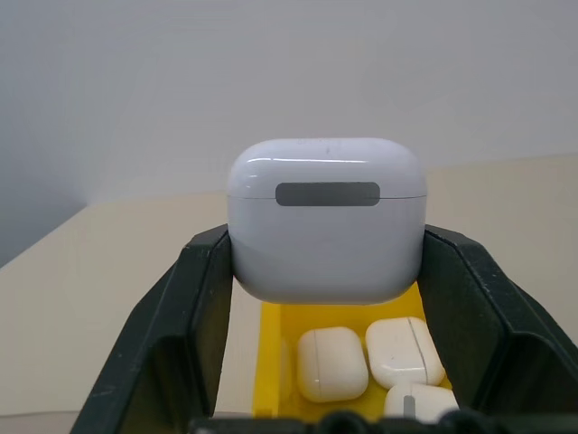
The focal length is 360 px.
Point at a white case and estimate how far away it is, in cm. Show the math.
Position in the image: (328, 212)
Edge pixels: (228, 221), (424, 221)
Size in the image = 424 - 228 = 196 px
Physical size ≈ 4.8 cm
Distance = focal length × physical size / size in the image = 360 × 4.8 / 196 = 8.8 cm
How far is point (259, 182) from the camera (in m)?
0.083
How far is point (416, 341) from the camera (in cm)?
20.7
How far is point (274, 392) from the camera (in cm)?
16.4
